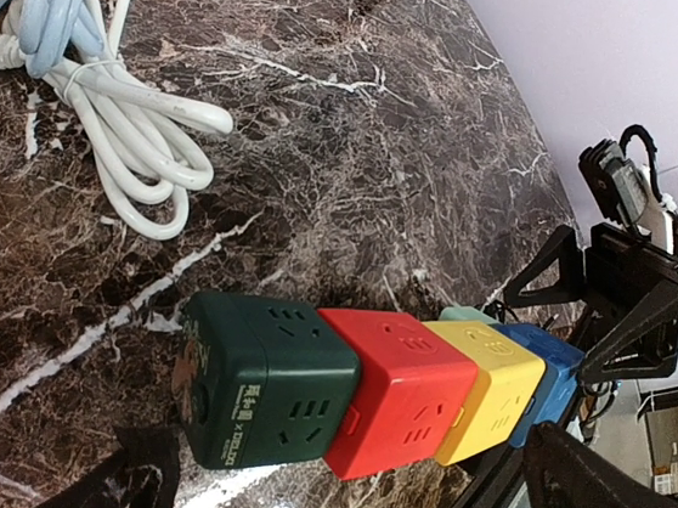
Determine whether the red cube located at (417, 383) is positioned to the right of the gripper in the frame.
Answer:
yes
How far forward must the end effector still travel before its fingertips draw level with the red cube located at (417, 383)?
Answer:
2.2 in
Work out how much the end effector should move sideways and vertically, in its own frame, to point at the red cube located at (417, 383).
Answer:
1.0 in right and 1.2 in down
